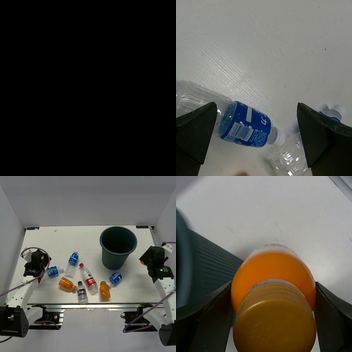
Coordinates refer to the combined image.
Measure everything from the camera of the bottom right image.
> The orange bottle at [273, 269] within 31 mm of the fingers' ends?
No
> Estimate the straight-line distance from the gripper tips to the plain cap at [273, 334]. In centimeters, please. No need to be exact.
About 7 cm
